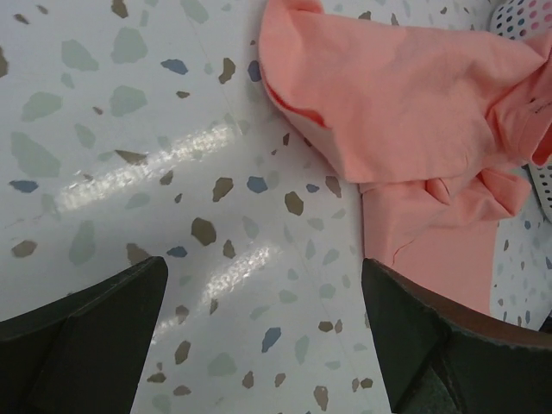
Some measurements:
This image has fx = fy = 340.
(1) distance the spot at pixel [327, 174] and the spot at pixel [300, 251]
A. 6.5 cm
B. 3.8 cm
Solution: A
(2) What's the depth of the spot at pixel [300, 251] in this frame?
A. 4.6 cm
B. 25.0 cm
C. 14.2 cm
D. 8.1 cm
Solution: B
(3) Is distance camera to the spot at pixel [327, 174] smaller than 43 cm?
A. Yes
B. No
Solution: A
